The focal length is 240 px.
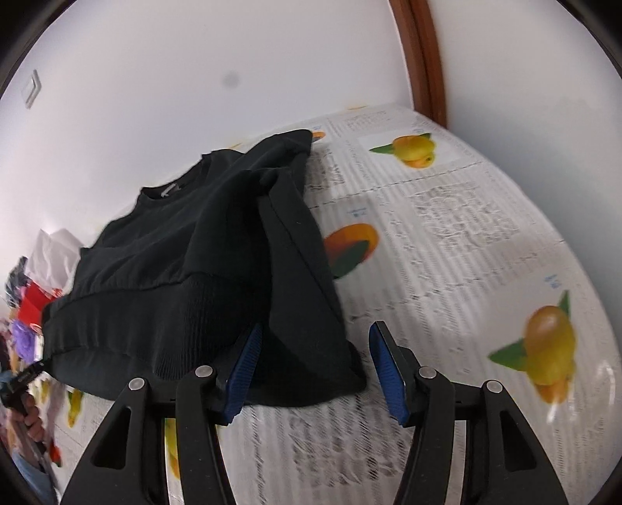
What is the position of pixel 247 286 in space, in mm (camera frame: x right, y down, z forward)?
(-38, 14, 125)

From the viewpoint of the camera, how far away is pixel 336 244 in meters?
0.195

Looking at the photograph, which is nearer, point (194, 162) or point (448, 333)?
point (448, 333)

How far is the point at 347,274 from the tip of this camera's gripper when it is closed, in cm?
5.6

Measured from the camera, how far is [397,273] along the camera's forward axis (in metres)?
0.163

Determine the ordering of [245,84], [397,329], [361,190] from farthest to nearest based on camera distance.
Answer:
[245,84] > [361,190] > [397,329]

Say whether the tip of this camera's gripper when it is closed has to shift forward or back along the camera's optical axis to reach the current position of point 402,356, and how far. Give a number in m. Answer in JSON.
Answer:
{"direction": "back", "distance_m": 0.048}

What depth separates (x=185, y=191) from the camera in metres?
0.333

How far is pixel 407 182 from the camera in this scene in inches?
8.68

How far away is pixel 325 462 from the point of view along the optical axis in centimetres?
9.6

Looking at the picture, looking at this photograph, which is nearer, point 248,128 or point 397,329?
point 397,329

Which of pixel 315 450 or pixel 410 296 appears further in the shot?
pixel 410 296

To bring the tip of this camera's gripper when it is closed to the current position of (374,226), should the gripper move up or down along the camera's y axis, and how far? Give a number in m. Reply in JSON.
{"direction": "up", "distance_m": 0.065}

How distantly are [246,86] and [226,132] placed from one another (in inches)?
4.05

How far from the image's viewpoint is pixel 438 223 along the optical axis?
0.180 m

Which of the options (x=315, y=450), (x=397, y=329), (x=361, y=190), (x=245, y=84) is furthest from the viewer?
(x=245, y=84)

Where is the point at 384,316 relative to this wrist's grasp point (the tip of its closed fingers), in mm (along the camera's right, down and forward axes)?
(42, -1, 17)

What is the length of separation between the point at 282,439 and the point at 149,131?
593 mm

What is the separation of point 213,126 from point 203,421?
0.505 meters

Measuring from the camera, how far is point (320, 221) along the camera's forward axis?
0.712 ft

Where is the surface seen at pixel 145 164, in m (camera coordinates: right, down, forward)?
(-0.408, -0.229, 0.428)

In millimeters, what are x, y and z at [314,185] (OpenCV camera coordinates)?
(-3, -82, 256)

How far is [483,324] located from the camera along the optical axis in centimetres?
12.1

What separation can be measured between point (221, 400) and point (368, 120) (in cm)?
41.1

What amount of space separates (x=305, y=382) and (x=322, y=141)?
0.321 meters

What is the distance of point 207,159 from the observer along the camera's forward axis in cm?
36.1

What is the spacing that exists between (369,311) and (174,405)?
12.5cm
